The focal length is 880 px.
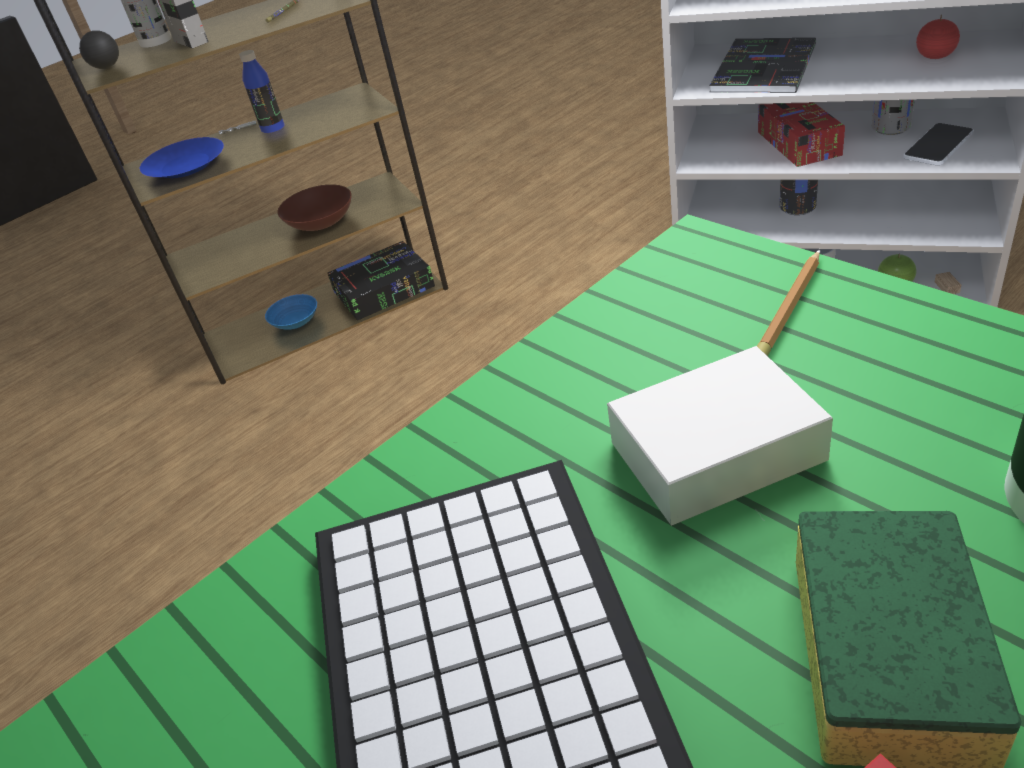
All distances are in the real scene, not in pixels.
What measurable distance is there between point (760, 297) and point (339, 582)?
311 mm

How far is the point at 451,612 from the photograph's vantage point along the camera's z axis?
38.6 centimetres

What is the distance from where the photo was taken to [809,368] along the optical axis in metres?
0.49

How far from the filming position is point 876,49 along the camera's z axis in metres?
1.66

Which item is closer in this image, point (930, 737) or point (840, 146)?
point (930, 737)

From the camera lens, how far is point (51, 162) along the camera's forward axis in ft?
9.45

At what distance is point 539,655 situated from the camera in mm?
362

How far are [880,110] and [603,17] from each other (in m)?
2.00

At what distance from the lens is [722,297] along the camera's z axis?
55.7 cm

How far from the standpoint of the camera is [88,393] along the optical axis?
6.705 ft

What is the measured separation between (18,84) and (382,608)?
294.6cm

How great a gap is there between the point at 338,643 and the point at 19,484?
5.677ft

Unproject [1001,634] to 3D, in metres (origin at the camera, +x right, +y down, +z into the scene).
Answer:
(0.197, 0.101, 0.355)

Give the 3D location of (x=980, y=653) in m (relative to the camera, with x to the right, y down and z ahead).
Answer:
(0.167, 0.096, 0.315)

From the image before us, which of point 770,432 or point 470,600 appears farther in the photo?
point 770,432

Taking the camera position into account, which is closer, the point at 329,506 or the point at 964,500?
the point at 964,500

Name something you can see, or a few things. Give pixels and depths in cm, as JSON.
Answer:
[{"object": "box", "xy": [718, 433], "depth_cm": 42.4}]

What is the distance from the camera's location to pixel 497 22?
359.8 centimetres
